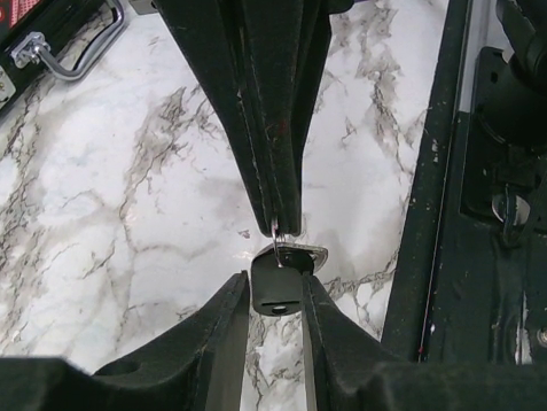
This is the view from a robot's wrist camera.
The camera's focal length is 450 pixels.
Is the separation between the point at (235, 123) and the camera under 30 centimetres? yes
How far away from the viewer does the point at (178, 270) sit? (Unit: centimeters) 30.2
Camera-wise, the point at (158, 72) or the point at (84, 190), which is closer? point at (84, 190)
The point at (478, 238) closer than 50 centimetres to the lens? yes
